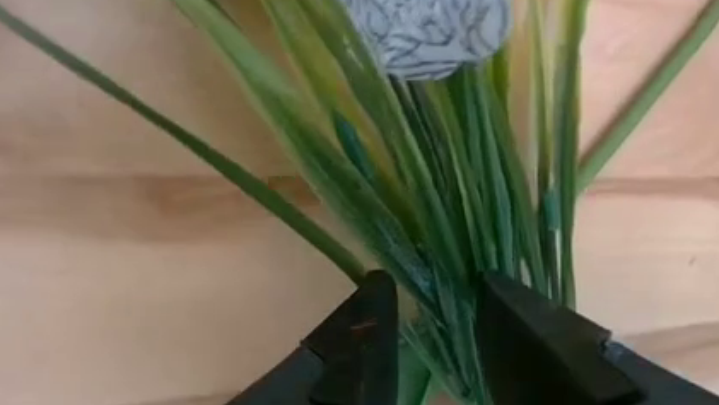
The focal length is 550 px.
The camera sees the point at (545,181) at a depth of 14.7 cm.
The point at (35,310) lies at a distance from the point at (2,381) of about 1.6 cm.
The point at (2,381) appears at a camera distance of 11.3 cm.
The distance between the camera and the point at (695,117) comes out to 16.3 cm.
